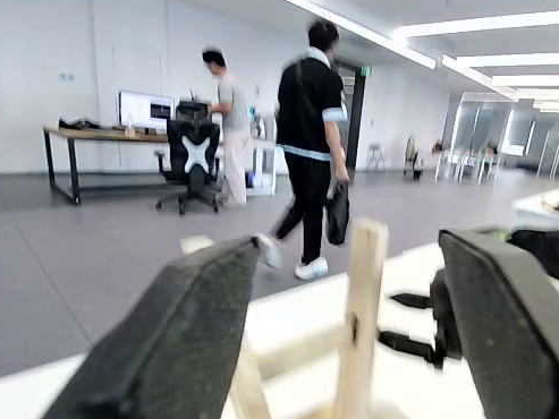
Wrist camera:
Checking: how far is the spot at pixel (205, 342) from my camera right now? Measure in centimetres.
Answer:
7.0 cm
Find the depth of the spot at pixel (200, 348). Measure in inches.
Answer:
2.7 in
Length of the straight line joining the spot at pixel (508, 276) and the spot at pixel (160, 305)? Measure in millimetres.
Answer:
64 mm
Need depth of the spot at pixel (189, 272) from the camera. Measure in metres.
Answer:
0.070 m
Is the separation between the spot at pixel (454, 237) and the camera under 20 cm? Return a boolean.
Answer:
true
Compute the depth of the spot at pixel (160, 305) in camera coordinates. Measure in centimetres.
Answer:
6.4 cm
